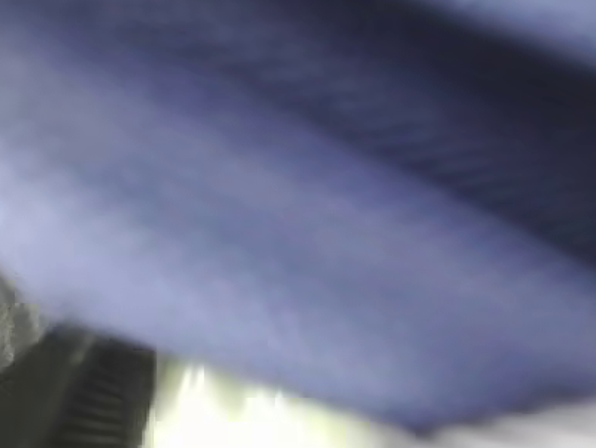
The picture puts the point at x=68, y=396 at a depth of 82 mm.
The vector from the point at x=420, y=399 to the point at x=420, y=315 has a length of 7 mm.
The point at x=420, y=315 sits 60 mm from the camera.
